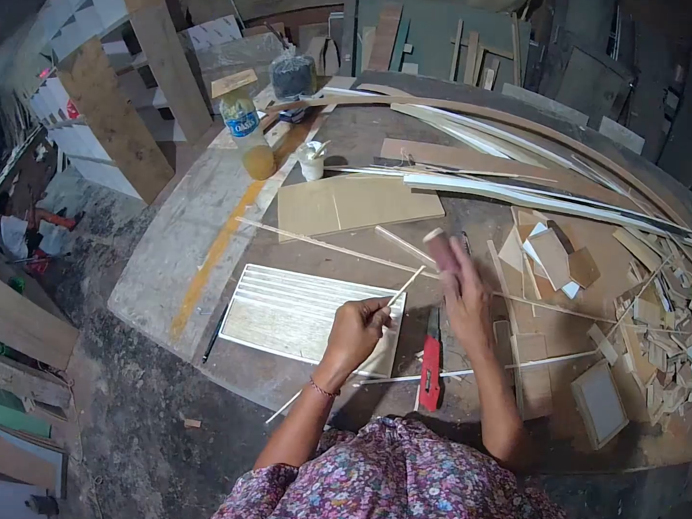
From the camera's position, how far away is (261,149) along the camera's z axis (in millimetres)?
825

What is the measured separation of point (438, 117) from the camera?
813mm

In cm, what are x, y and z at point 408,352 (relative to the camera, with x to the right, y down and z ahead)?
(11.0, 16.4, 50.1)

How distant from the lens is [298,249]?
63.0 centimetres

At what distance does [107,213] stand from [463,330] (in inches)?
129.05

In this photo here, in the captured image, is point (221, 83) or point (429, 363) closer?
point (429, 363)

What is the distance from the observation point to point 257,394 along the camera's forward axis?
490 millimetres

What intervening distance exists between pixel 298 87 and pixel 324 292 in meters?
0.885

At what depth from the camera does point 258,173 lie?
841 mm

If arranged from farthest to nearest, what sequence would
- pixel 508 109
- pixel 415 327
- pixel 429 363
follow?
1. pixel 508 109
2. pixel 415 327
3. pixel 429 363

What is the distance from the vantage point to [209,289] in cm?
67.7

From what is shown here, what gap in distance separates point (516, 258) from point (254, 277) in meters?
0.553

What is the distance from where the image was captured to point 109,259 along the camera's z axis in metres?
1.987

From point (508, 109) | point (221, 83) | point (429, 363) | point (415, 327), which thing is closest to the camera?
point (429, 363)

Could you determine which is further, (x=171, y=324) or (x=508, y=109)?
(x=508, y=109)

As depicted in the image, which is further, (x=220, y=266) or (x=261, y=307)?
(x=220, y=266)

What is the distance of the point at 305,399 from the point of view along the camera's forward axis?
1.041 feet

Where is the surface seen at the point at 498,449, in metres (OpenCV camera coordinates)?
(0.191, 0.237, 0.281)

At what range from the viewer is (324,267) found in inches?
23.79

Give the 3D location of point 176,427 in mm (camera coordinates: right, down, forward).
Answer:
(-970, 927, 1280)

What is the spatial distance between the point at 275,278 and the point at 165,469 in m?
1.511

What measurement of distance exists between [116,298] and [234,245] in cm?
43.5

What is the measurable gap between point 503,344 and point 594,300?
0.985 ft
